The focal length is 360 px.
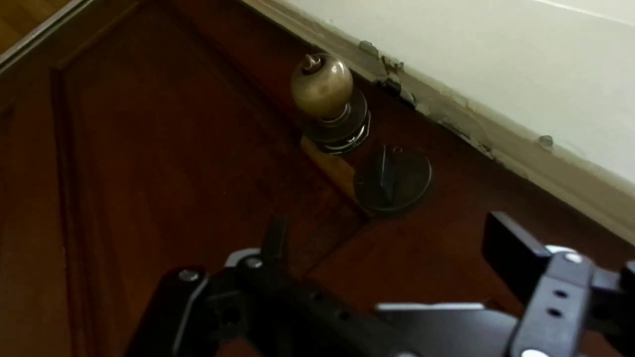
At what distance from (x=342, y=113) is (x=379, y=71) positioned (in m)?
0.07

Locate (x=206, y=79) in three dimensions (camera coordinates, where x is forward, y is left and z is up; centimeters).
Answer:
(53.6, 16.8, 15.0)

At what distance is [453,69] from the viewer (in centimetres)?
29.4

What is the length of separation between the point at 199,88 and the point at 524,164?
17.23 inches

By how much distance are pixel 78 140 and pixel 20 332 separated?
1.041ft

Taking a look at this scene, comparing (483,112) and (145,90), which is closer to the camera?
(483,112)

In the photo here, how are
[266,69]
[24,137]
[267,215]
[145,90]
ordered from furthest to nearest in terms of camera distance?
[24,137]
[145,90]
[266,69]
[267,215]

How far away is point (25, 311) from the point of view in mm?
389

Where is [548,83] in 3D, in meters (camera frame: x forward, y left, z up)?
(0.252, -0.158, 0.068)

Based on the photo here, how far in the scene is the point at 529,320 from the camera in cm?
8.1

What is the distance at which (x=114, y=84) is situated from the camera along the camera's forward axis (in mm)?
647

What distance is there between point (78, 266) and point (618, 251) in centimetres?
48.9

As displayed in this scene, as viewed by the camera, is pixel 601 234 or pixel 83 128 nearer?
pixel 601 234

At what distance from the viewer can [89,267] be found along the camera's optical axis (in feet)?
1.34

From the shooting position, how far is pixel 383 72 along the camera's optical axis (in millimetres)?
357

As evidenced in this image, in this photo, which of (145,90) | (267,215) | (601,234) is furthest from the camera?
(145,90)

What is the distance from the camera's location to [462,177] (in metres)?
0.28

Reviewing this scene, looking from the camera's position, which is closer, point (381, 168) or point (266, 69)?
point (381, 168)

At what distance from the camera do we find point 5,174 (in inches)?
23.32

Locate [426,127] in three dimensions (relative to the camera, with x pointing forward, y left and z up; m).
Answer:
(0.316, -0.092, 0.047)

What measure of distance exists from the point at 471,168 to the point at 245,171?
9.12 inches

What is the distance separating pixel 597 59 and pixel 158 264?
41.1 centimetres

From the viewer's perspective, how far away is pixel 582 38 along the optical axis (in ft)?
0.86
